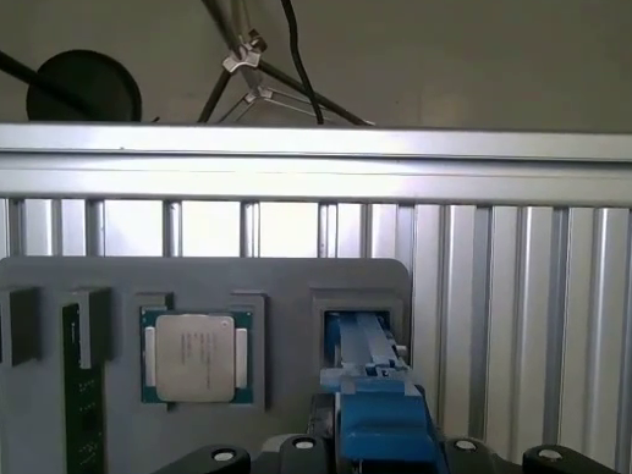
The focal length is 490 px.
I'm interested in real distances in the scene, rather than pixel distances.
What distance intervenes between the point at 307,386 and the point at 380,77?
0.945 m

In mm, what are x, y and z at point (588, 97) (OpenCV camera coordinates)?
(604, -310, 1069)

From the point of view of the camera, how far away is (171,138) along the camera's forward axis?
24.7cm

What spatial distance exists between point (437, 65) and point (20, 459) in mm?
1051

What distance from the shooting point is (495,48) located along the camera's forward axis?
107.5 centimetres

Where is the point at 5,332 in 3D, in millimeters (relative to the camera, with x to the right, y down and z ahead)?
(-140, 43, 217)

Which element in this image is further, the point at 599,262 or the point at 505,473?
the point at 599,262

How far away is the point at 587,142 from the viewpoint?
0.247m

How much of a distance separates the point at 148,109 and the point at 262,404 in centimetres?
95.6

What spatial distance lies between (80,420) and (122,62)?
1.000 meters

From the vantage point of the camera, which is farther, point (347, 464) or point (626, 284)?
point (626, 284)

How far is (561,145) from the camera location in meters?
0.247

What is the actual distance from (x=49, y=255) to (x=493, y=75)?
1046 mm

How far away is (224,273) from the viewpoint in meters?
0.238

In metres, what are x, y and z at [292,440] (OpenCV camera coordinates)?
(-0.006, 0.049, 0.113)

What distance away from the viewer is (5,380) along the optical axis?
239mm

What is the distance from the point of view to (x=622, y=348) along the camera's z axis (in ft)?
0.813

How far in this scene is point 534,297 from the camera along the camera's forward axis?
0.247 metres

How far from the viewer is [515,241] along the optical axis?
24.8 cm

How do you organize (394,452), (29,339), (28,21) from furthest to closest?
(28,21), (29,339), (394,452)

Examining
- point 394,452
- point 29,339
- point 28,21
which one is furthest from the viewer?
point 28,21

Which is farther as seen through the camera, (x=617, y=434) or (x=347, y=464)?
(x=617, y=434)

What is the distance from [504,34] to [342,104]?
391 mm
